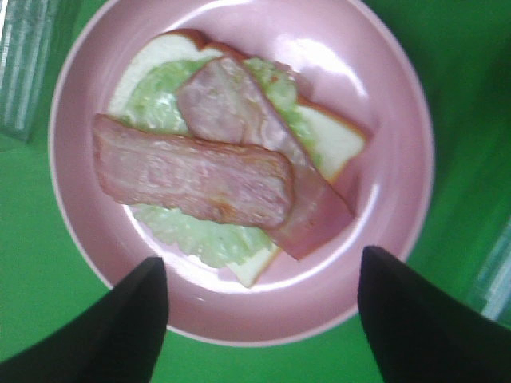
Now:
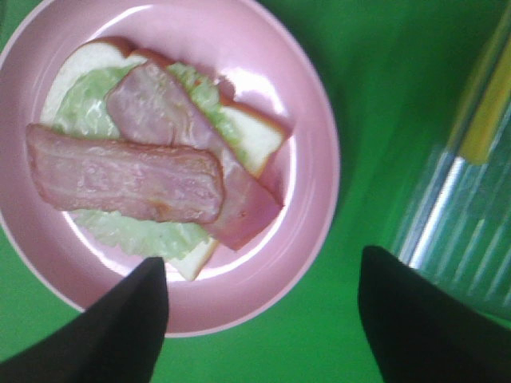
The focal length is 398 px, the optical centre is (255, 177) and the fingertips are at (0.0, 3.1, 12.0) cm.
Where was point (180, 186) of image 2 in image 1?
[247, 187]
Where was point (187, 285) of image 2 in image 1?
[243, 291]
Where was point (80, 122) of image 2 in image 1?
[148, 115]
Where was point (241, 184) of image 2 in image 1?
[313, 190]
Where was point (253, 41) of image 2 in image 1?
[340, 36]
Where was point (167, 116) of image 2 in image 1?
[238, 113]
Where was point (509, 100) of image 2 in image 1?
out of view
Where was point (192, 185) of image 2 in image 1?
[259, 187]
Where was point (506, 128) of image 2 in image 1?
out of view
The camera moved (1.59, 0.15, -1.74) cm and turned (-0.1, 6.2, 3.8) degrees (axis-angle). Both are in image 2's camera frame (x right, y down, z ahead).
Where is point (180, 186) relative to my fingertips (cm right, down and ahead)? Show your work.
In image 1: (247, 187)
Lens distortion: small
Without the rotation = (247, 187) rotated by (0.1, -6.2, -3.8) degrees = (204, 188)
Shift in x = 204 - 180 = 24 px
Pixels from centre = 204 - 255 = -51 px
Depth = (focal length * move right - pixels from centre * move ahead) / shift = (398 * 1.59 - (-51) * (-1.74)) / 24 = (632.82 - 88.74) / 24 = 544.08 / 24 = 22.7 cm
Right of the camera = (x - centre x) * depth / focal length = (180 - 255) * 22.7 / 398 = -4.3 cm
Down from the camera = (y - centre y) * depth / focal length = (186 - 177) * 22.7 / 398 = 0.5 cm
From the fingertips = (right, down, depth) - fingertips = (-4.3, 0.5, 22.7) - (0.0, 3.1, 12.0) = (-4.3, -2.6, 10.7) cm
Would the fingertips close on that exact spot? no
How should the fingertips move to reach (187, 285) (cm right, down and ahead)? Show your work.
In image 1: (243, 291)
Lens distortion: small
Without the rotation = (243, 291) rotated by (0.1, -6.2, -3.8) degrees = (207, 293)
Shift in x = 207 - 187 = 20 px
Pixels from centre = 207 - 255 = -48 px
Depth = (focal length * move right - pixels from centre * move ahead) / shift = (398 * 1.59 - (-48) * (-1.74)) / 20 = (632.82 - 83.52) / 20 = 549.3 / 20 = 27.5 cm
Right of the camera = (x - centre x) * depth / focal length = (187 - 255) * 27.5 / 398 = -4.7 cm
Down from the camera = (y - centre y) * depth / focal length = (285 - 177) * 27.5 / 398 = 7.5 cm
From the fingertips = (right, down, depth) - fingertips = (-4.7, 7.5, 27.5) - (0.0, 3.1, 12.0) = (-4.7, 4.4, 15.5) cm
Would the fingertips close on that exact spot? no
